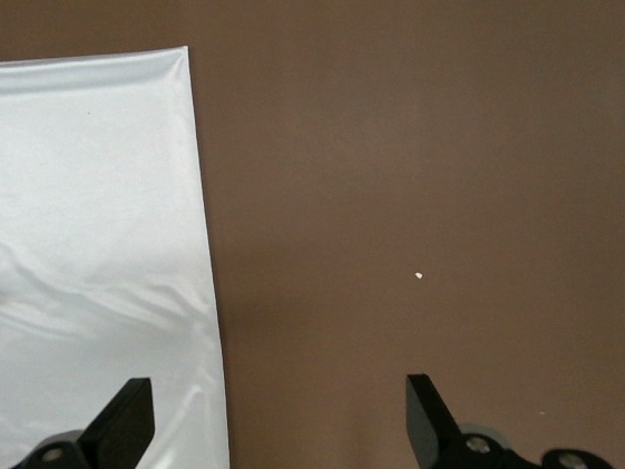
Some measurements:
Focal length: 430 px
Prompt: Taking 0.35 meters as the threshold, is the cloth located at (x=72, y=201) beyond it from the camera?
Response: yes

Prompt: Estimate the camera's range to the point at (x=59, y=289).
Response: 0.626 meters

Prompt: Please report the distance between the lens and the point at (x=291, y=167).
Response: 0.618 meters

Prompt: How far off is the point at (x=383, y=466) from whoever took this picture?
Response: 0.674 meters

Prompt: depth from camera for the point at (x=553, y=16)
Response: 0.606 meters

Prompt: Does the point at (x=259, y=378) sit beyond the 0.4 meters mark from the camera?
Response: yes

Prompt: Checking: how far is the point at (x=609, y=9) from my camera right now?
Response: 0.607 meters

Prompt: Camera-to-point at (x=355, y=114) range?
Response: 0.612 meters

